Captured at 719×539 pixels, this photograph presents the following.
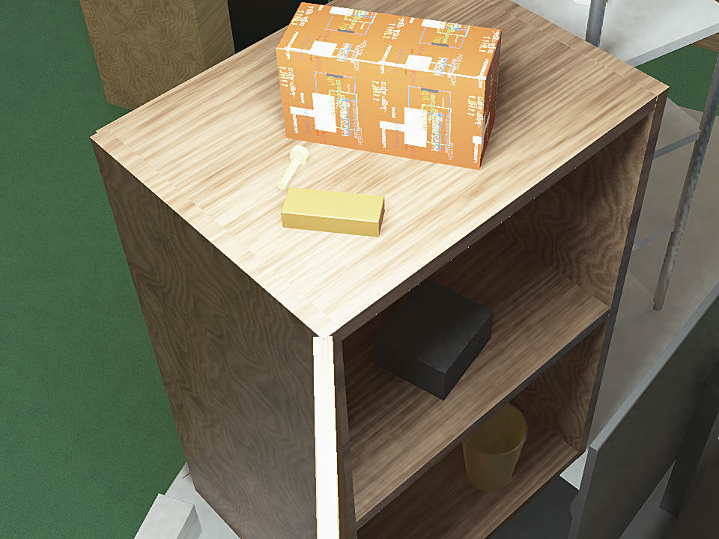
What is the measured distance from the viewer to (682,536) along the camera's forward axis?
1.30 metres

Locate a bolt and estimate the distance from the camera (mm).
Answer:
[296,159], 878 mm

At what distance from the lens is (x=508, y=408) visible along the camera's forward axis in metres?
1.30

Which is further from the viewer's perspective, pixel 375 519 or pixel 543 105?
pixel 375 519

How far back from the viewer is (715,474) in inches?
53.20

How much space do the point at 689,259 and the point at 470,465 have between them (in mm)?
541

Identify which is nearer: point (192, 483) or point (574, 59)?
point (574, 59)

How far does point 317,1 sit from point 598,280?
2.33m

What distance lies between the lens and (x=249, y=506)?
1.20 m

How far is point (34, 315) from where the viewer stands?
2680 mm

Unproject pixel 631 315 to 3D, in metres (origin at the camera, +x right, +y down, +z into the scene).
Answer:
(0.393, 0.067, 1.529)

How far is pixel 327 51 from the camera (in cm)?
83.6

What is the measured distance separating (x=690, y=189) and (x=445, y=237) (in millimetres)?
649

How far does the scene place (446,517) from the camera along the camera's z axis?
1.32 metres

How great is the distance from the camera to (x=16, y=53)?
11.208 feet

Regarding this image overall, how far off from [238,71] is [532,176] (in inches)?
11.63

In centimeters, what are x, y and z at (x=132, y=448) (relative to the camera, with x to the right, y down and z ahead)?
(-51.5, 40.6, 240.7)

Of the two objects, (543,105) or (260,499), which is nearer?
(543,105)
